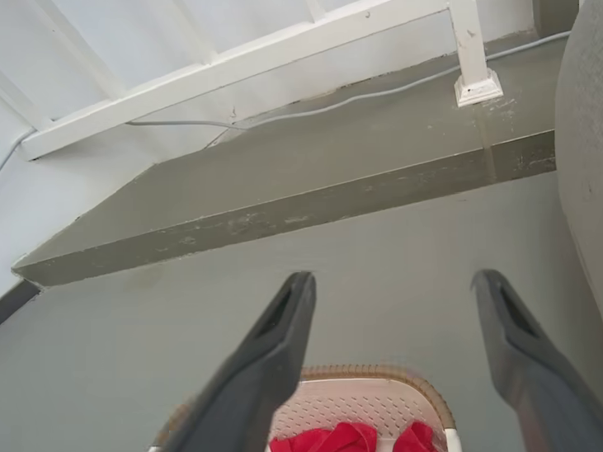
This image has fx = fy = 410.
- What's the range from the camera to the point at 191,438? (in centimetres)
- ~6.5 centimetres
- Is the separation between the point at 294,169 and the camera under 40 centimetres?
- no
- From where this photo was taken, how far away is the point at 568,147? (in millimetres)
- ~323 millimetres
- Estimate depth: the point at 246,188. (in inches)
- ~30.0 inches
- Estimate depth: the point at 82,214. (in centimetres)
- ~100.0 centimetres
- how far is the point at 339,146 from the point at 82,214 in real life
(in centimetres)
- ~62.9 centimetres
